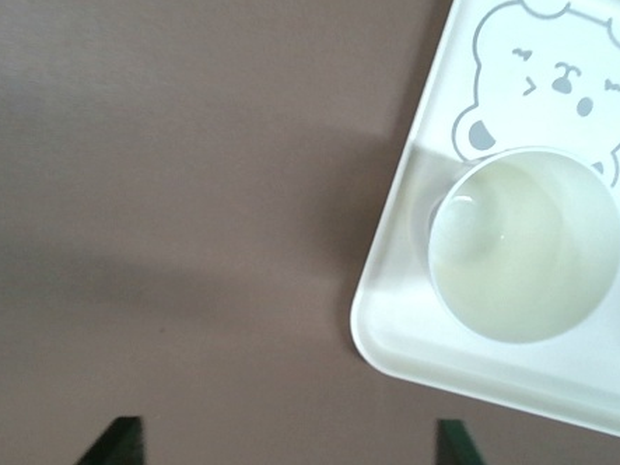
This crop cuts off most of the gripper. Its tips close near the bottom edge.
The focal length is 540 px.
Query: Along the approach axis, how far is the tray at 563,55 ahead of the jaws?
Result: about 0.118 m
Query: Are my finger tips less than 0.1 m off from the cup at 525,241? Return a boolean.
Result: false
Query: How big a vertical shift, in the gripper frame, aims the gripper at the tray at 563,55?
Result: up 0.148 m
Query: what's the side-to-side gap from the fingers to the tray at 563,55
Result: right 0.130 m
